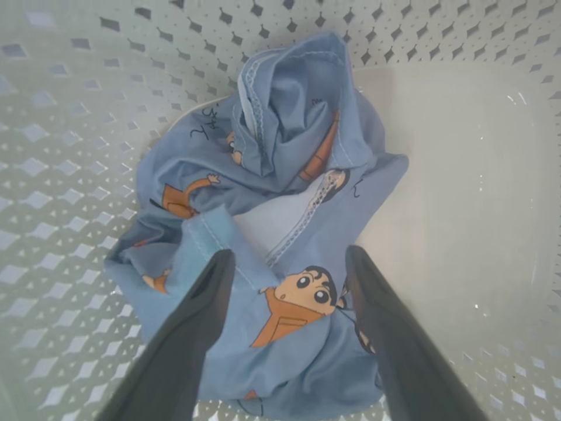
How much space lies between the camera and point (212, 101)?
0.525 feet

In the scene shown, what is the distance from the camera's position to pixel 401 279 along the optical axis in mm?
178

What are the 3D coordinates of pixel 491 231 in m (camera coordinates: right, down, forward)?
(0.128, 0.013, 0.164)

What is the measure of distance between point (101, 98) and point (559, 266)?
0.24 metres

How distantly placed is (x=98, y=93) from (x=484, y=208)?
0.689 feet

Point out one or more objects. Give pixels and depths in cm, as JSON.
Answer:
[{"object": "basket", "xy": [42, 176], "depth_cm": 12.4}, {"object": "blue clothes", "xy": [287, 145], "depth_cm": 11.9}]

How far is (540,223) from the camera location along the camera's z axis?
0.15 m

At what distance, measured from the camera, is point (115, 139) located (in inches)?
5.87

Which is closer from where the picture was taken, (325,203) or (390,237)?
(325,203)

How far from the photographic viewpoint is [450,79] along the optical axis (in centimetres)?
15.1

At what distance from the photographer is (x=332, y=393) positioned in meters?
0.16

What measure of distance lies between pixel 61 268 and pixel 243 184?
0.294 feet

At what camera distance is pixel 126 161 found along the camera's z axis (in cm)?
16.1

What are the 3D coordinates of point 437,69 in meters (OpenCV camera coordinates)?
(0.086, -0.077, 0.148)

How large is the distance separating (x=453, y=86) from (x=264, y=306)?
0.15m

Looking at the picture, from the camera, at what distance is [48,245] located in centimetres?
12.7
